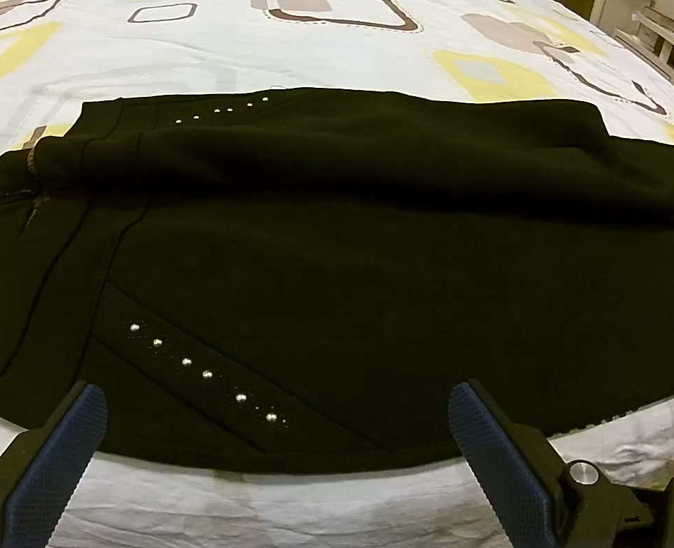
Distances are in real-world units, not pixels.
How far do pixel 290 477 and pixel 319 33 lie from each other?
0.532m

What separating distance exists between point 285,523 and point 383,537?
0.151ft

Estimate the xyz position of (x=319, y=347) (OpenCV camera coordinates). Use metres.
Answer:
(-0.008, 0.034, 0.199)

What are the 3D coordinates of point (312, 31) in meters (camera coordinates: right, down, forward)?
(-0.024, -0.325, 0.510)

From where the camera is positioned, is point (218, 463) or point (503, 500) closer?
point (503, 500)

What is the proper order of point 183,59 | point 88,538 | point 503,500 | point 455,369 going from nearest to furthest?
point 503,500
point 88,538
point 455,369
point 183,59

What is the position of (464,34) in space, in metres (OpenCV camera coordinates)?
(0.221, -0.385, 0.601)

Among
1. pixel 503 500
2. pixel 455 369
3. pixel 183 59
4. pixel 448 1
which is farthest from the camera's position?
pixel 448 1

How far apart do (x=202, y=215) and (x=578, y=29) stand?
1164 millimetres

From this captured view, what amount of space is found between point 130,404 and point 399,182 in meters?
0.203

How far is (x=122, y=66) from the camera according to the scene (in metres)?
0.405

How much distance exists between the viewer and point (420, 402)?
0.191 meters

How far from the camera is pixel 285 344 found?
19.7 centimetres

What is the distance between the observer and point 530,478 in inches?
2.86

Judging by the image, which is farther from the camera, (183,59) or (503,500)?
(183,59)

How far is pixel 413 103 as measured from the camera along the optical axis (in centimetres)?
36.1

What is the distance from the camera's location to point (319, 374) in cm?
19.1

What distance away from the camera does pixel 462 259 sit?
24.9cm

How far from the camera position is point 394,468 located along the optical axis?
17.3 centimetres

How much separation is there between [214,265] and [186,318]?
3.4cm

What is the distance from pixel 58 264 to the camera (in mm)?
205

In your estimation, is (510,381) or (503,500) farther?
(510,381)

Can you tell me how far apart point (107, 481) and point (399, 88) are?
16.45 inches
